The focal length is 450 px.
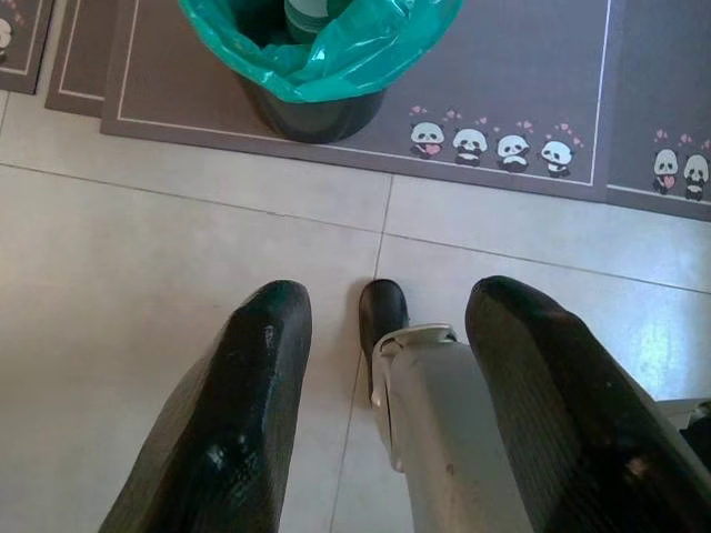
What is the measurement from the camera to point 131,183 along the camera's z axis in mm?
637

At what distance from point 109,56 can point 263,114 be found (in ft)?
0.778

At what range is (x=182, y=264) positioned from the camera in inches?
25.06

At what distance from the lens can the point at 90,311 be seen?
2.071 feet

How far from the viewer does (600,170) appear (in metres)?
0.664

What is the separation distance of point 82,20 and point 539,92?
669mm

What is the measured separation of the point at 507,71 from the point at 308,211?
0.357 m

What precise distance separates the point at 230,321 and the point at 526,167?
0.659m

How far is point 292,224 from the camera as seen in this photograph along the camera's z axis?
0.644 metres

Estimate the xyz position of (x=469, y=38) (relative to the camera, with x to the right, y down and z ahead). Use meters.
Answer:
(0.161, -0.336, 0.655)

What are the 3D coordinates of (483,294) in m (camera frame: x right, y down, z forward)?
(0.027, 0.006, 0.097)

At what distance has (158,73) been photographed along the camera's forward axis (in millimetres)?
637

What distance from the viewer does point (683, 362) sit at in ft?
2.201

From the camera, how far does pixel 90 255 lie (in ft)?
2.077

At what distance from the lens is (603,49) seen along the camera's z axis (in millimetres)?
665

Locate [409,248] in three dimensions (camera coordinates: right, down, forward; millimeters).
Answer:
(72, -27, 651)

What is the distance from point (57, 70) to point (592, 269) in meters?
0.829

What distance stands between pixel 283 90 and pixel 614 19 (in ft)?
1.913
